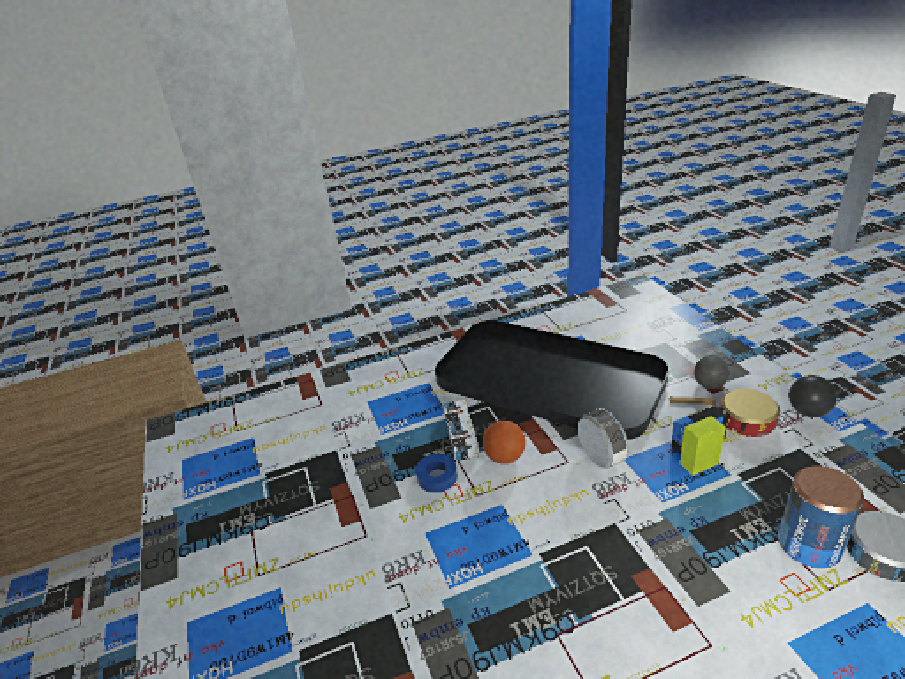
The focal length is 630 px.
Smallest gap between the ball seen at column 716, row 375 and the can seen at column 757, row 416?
~3 cm.

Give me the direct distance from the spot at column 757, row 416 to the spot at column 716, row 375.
~10 cm.

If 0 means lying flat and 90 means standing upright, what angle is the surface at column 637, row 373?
~0°.

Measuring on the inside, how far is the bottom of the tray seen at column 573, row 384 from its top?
~2 cm.

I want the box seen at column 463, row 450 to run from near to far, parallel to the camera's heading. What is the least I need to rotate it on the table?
~6°.

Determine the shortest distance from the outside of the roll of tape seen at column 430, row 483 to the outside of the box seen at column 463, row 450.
~1 cm.

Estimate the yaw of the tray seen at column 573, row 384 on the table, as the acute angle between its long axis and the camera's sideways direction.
~30°.

